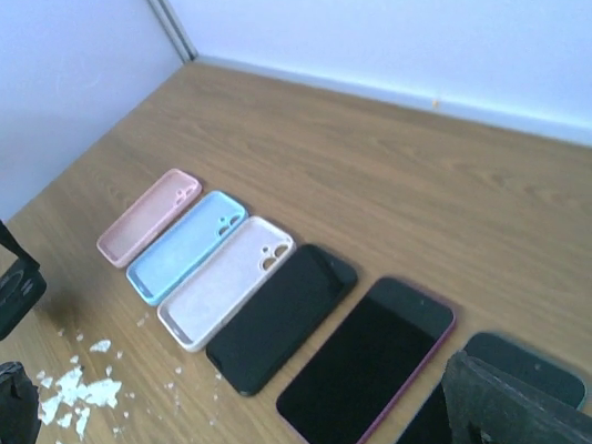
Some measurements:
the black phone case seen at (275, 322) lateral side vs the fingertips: right
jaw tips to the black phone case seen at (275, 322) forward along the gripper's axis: 242 mm
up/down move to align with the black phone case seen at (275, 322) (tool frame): 168 mm down
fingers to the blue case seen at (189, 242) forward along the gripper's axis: 380 mm
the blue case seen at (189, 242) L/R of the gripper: left
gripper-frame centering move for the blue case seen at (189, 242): 59 mm left and 159 mm down
